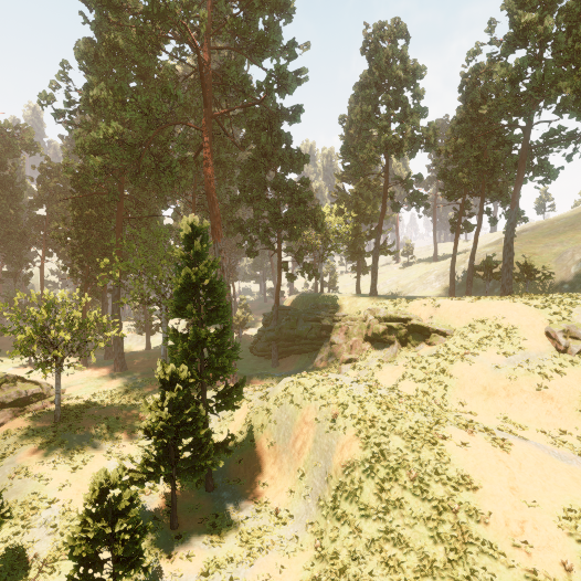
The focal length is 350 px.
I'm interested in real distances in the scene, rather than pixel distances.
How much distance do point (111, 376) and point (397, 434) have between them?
1297 inches

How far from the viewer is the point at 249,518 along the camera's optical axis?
745 inches

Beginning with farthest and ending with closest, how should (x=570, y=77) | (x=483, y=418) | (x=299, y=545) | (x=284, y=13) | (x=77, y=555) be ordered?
(x=284, y=13) > (x=570, y=77) > (x=483, y=418) > (x=299, y=545) > (x=77, y=555)

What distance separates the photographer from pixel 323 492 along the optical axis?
1853 cm

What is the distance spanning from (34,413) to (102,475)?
68.5 feet

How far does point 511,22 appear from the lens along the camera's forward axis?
30.6 m

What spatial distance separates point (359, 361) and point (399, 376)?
573 centimetres

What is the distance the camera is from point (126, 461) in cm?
2288

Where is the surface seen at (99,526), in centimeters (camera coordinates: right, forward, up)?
(-678, 1198, -839)

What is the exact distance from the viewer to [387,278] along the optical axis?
77321 mm

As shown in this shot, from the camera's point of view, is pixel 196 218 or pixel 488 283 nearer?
pixel 196 218

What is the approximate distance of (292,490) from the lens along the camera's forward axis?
19.9m

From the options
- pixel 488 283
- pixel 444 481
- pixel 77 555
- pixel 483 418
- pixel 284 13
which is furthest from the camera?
pixel 488 283

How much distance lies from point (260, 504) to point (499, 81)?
34.4 metres

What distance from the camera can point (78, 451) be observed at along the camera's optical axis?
22.9 m

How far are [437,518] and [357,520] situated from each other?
136 inches

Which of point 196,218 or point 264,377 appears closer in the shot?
point 196,218

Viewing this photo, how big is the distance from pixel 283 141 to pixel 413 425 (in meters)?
31.0

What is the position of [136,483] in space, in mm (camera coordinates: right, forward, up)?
(-7763, 17102, -9695)

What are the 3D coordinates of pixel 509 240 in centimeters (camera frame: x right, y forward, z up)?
(1866, 3176, 427)

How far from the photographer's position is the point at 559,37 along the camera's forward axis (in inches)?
1090

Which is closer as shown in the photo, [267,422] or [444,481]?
[444,481]

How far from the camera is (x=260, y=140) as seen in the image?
39.7m
